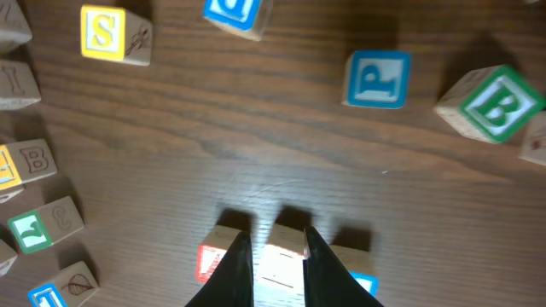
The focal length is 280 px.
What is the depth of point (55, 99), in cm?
21.6
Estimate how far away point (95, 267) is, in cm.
24.1
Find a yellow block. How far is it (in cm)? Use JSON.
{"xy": [103, 18], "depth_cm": 16.5}
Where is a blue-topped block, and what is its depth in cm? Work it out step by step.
Pixel: (378, 68)
Edge pixels: (345, 77), (407, 80)
Size in the image = sqrt((407 - 345)^2 + (80 - 77)^2) = 62 px
Real size: about 3.2 cm
Distance = focal length * real size / size in the image = 280 * 3.2 / 62 = 14.5 cm
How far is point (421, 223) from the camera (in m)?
0.188
